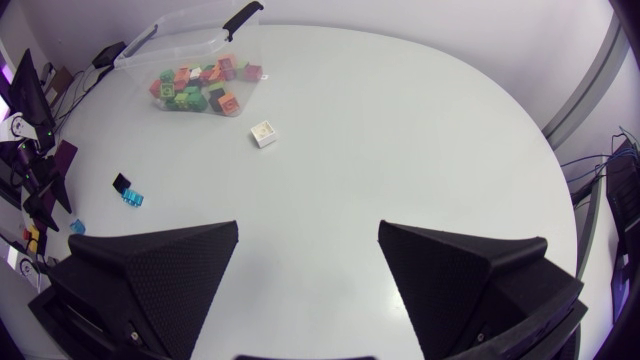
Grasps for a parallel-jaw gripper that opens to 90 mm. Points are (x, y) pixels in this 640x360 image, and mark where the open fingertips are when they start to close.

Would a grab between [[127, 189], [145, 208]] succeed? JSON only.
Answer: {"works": true}

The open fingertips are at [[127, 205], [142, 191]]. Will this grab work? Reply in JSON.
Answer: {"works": true}

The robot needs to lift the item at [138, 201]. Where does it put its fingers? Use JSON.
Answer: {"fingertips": [[132, 211], [137, 188]]}

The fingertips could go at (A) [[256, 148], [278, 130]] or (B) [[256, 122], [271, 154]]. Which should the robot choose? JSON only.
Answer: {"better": "A", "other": "blocked"}

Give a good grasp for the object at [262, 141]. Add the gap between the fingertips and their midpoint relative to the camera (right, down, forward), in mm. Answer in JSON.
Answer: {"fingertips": [[251, 144], [278, 129]], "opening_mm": 54, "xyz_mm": [-78, -53, 376]}

